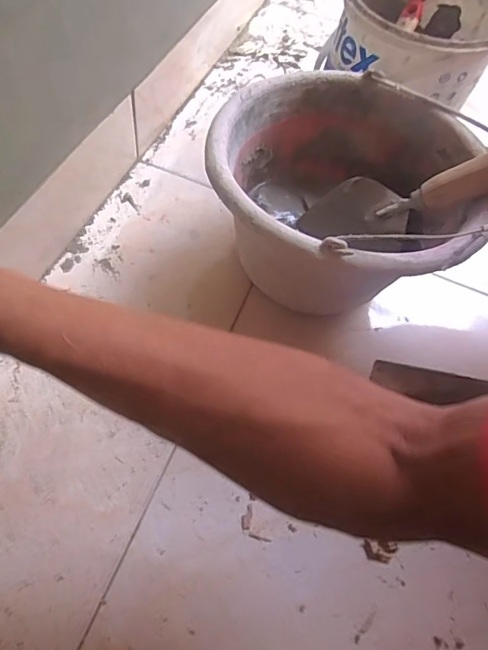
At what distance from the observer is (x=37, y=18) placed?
32.9 cm

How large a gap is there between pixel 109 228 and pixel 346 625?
16.75 inches

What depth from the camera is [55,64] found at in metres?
0.371

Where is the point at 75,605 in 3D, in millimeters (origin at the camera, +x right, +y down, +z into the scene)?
(-125, 203, 360)

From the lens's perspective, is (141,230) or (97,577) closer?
(97,577)

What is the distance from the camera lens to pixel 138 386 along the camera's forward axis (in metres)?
0.224

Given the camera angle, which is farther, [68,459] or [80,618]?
[68,459]

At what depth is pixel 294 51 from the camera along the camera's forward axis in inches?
29.51

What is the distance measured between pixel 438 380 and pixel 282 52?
59.5 cm

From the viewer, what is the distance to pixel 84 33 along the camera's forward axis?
0.389 meters

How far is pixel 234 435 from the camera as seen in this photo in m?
0.232

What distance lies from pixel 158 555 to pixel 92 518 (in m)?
0.059

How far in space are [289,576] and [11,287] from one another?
31.5 cm

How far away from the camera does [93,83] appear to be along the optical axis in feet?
1.410

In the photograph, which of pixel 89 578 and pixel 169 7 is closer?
pixel 89 578

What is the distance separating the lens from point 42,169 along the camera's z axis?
0.406 meters

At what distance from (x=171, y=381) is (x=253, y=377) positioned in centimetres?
4.3

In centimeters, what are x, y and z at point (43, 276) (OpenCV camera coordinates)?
(-21.5, -5.2, 48.1)

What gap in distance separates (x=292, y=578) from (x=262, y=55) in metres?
0.715

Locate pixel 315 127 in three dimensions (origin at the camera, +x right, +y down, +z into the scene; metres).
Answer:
(0.076, -0.216, 0.504)

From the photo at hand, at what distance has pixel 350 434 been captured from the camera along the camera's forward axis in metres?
0.242

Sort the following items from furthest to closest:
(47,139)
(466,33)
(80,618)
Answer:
(466,33), (47,139), (80,618)

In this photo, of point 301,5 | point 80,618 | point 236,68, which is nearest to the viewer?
point 80,618
